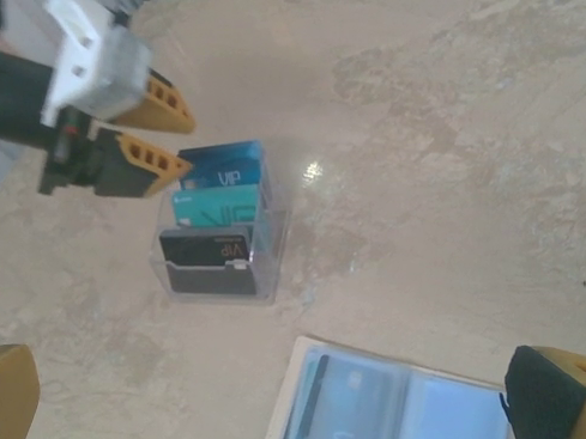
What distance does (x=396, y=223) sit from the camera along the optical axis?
39.3 cm

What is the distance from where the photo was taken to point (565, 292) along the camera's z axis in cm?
32.0

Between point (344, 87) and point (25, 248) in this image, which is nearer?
point (344, 87)

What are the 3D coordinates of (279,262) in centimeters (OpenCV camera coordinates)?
(-1.2, 3.7, 41.5)

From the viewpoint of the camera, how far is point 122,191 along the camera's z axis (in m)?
0.333

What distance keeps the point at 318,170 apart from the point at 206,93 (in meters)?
0.221

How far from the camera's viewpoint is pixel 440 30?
49.1 centimetres

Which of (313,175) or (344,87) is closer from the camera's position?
(313,175)

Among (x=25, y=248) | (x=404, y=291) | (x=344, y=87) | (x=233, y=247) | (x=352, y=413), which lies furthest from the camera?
(x=25, y=248)

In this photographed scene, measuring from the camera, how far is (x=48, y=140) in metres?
0.298

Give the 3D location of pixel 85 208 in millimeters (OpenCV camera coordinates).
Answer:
(-251, -13, 559)

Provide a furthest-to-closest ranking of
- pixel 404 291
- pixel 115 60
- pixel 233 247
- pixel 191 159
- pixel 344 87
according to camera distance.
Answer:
pixel 344 87 > pixel 191 159 > pixel 233 247 > pixel 404 291 > pixel 115 60

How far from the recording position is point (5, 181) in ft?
2.177

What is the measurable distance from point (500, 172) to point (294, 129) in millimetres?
208

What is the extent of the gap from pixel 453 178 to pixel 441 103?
3.43 inches

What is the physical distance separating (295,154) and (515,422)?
397mm

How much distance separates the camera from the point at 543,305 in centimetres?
32.1

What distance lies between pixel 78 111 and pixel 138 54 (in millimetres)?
54

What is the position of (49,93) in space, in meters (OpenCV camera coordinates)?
(-0.156, -0.081, 0.291)

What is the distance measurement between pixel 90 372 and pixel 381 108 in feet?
1.222

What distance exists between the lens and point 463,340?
0.328 metres

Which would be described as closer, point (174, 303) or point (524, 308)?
point (524, 308)

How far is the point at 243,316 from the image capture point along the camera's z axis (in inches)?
15.76
